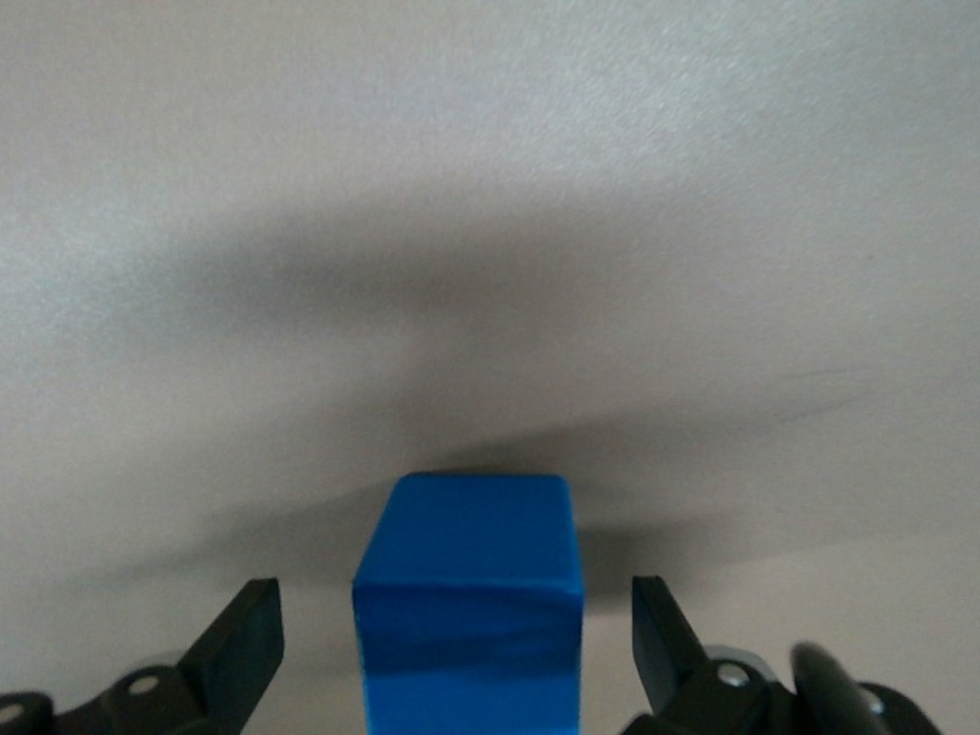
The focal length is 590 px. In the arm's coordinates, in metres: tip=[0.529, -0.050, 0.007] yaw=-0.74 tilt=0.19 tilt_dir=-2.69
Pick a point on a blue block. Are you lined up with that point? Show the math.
Blue block: at (467, 582)
Spot straight below the gripper: (454, 585)
Offset right in the picture ≈ 0.008 m
Offset up in the picture ≈ 0.025 m
Picture right, in the arm's axes = (cos(yaw), sin(yaw)) = (cos(-0.74), sin(-0.74)) = (0.738, -0.674)
Picture up, in the arm's axes = (-sin(yaw), cos(yaw)) = (0.674, 0.738)
Move = offset right × picture right + offset up × picture up = 0.008 × (0.738, -0.674) + 0.025 × (0.674, 0.738) = (0.023, 0.013) m
Target = tip + move = (0.529, -0.050) + (0.023, 0.013) = (0.552, -0.037) m
Length of the move = √(0.023² + 0.013²) = 0.026 m
Lined up (within 0.02 m)? 0.026 ≥ 0.02, so no
